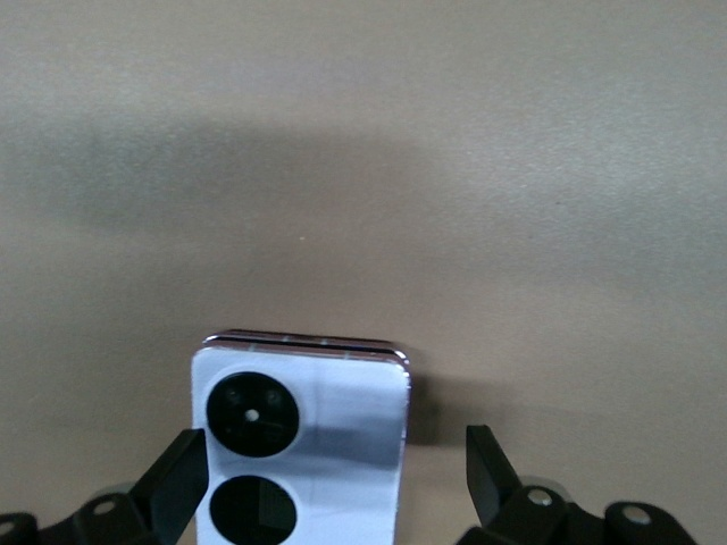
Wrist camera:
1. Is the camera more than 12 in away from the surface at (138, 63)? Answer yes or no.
no
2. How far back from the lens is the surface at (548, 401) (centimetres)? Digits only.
16.0
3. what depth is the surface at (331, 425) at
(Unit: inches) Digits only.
5.8
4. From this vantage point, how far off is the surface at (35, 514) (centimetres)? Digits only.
18.3
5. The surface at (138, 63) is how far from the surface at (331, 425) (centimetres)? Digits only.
13.3
